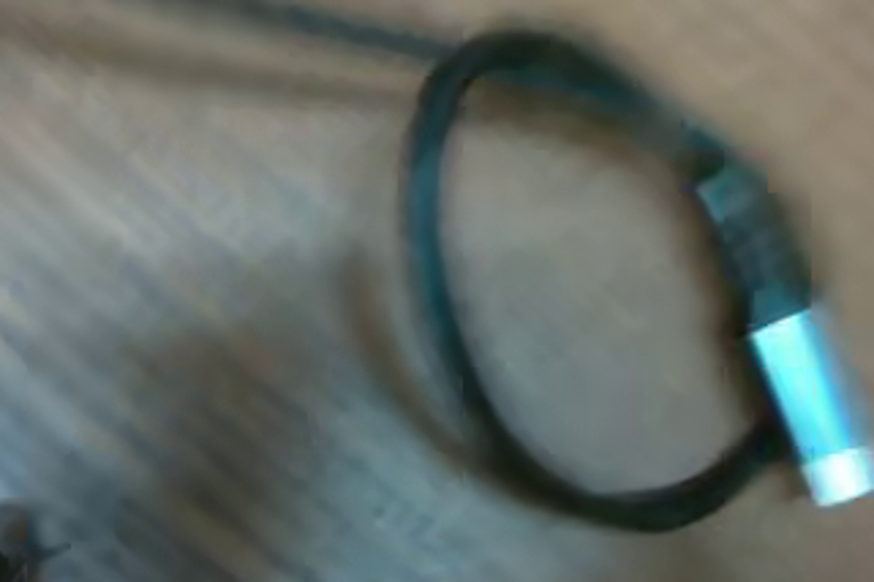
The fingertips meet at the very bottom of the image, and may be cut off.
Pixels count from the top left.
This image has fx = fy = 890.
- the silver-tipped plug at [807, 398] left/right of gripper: right
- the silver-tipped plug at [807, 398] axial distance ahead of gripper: 4 cm
